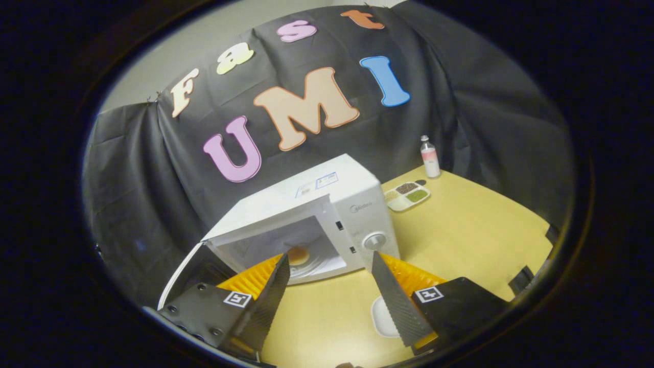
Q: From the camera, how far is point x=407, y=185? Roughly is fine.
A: 24 in
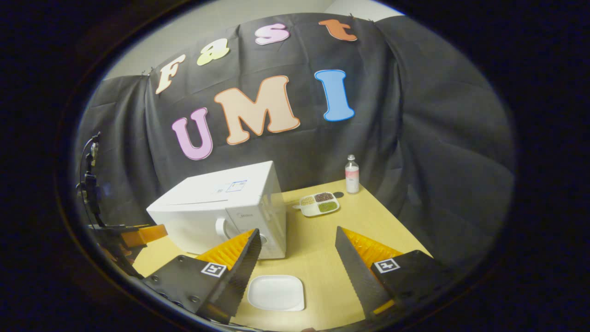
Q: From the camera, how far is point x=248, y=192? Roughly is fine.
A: 12 in
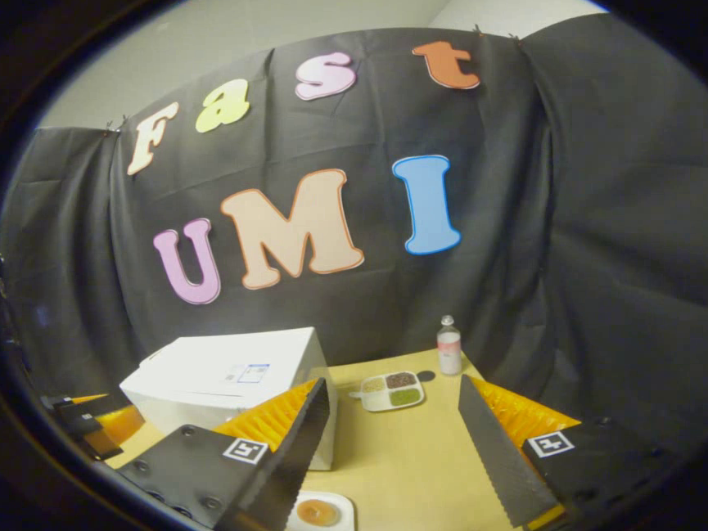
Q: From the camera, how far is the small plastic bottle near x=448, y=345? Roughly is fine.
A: 23 in
